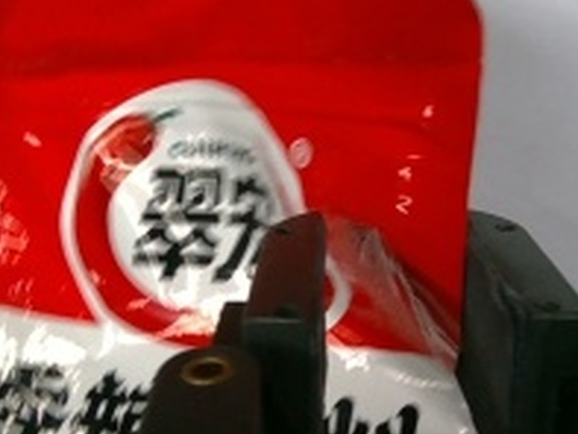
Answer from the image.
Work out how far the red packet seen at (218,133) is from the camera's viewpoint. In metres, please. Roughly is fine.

0.16 m

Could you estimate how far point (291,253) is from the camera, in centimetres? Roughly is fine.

9 cm

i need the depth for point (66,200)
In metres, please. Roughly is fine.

0.17 m

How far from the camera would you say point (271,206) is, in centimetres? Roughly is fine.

14 cm

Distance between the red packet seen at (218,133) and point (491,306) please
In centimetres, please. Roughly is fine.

9 cm

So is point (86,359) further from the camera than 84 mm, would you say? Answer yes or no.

yes

